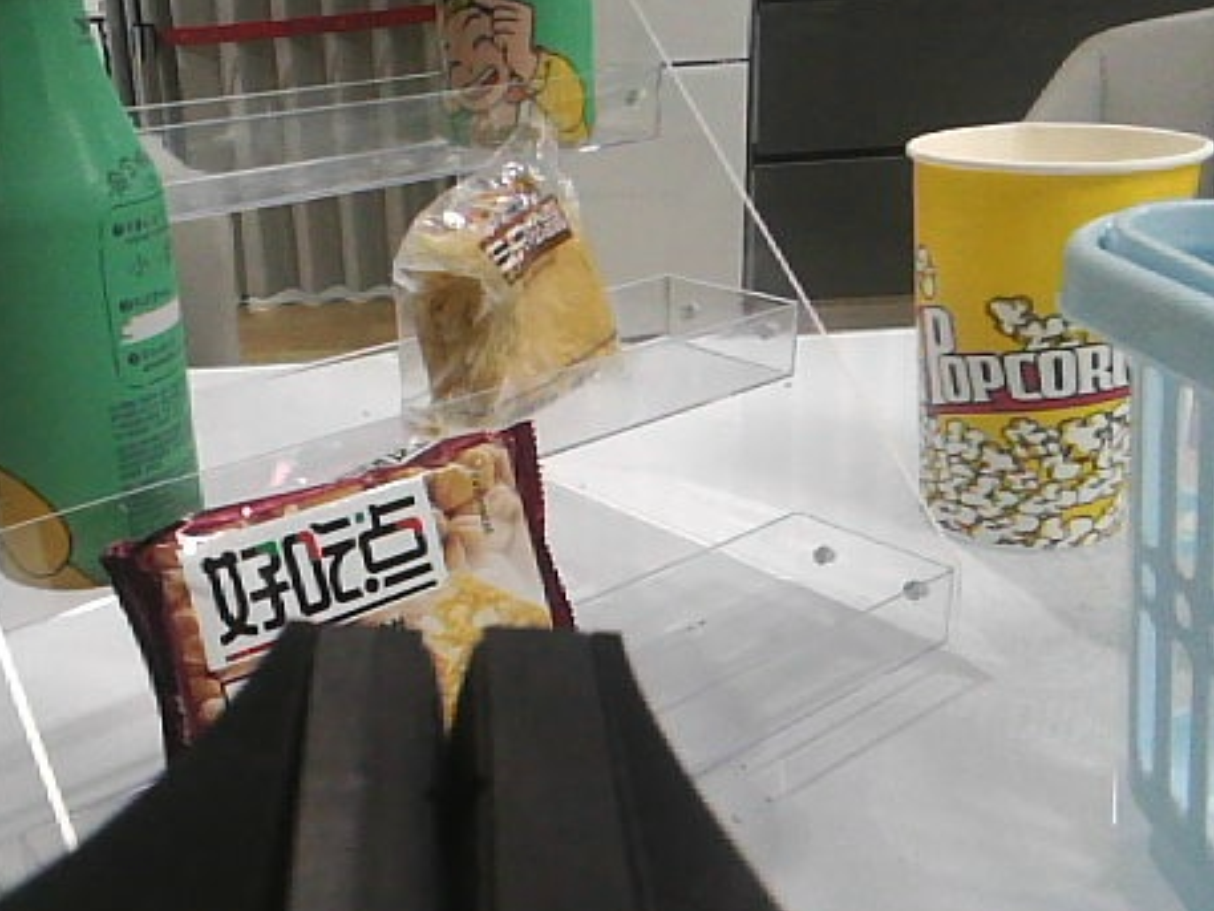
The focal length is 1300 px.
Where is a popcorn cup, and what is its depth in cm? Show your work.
Position in the image: (1037, 335)
Opposite edges: (1059, 123), (1059, 545)
Apparent span = 545 - 123 = 422 px
True span ≈ 19.3 cm
Depth = focal length × true span / apparent span = 1300 × 19.3 / 422 = 59.5 cm
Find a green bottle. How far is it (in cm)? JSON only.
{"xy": [57, 245], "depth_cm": 35.0}
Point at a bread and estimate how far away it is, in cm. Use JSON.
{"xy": [506, 298], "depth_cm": 45.2}
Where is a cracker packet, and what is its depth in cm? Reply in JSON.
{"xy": [359, 577], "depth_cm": 37.3}
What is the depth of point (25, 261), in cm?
35.0
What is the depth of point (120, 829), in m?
0.08
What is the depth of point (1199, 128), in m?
1.58
